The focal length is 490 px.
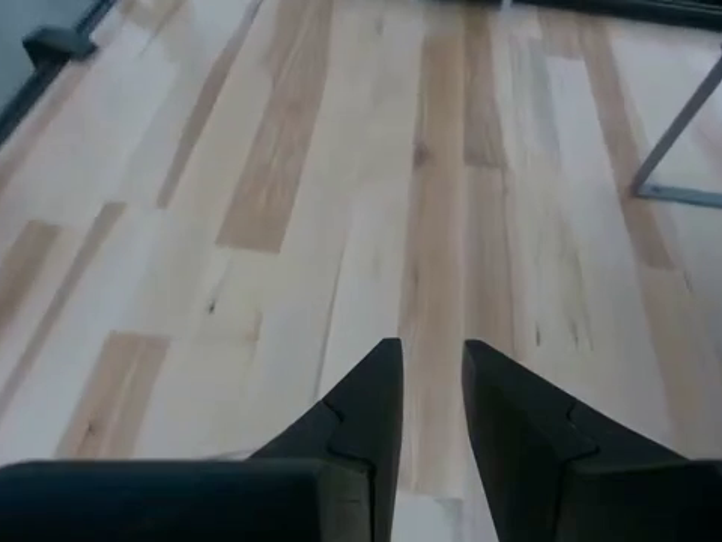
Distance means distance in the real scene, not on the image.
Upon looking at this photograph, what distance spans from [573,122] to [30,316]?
0.460 metres

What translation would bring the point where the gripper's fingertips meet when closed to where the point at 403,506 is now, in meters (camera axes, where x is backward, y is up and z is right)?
(-0.149, -0.106, 0.007)

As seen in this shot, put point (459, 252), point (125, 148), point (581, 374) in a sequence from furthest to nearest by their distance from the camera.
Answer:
point (125, 148) > point (459, 252) > point (581, 374)

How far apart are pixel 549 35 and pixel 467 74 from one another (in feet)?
0.444

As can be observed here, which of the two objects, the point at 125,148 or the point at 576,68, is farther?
the point at 576,68

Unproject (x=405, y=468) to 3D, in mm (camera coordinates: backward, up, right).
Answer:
(-267, -110, 25)

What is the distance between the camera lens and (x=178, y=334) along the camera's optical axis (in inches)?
12.10

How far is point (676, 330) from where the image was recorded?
32.6 cm

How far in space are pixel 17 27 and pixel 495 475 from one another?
0.585 m

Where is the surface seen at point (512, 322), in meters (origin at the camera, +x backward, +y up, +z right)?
(-0.324, -0.035, 0.102)

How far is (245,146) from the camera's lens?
40.4cm

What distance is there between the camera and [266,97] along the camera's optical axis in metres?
0.442

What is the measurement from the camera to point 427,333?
0.316 m

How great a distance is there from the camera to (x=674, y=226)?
15.01 inches

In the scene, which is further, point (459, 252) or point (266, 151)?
point (266, 151)

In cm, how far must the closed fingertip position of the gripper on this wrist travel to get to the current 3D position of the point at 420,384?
19.5

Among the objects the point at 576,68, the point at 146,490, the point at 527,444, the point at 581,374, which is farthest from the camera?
the point at 576,68

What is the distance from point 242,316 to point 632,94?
44.2cm

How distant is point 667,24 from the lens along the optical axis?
0.565 metres

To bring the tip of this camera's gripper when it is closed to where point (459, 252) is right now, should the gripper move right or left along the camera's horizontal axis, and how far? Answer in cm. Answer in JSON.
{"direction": "right", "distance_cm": 5.6}

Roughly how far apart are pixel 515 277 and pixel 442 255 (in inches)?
2.13

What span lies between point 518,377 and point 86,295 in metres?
0.311

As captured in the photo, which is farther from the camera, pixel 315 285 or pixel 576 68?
pixel 576 68

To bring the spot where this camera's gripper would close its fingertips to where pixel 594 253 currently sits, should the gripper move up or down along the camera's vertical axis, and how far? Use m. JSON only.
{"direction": "up", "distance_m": 0.033}

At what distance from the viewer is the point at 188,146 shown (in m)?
0.402

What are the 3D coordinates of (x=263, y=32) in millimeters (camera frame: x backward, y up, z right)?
(-501, 242, -98)

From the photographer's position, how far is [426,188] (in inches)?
15.33
